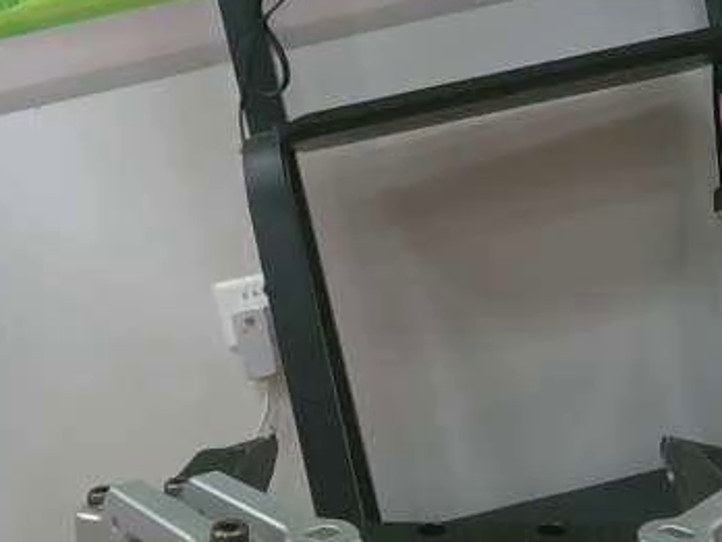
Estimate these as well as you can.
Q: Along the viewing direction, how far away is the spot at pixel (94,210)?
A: About 1031 millimetres.
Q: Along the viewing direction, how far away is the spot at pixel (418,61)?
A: About 989 millimetres.
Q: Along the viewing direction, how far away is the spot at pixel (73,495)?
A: About 1063 millimetres.
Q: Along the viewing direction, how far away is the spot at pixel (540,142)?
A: About 995 millimetres.
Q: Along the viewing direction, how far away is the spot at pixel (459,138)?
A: About 997 millimetres.
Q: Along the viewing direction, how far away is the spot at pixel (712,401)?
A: About 1032 millimetres.
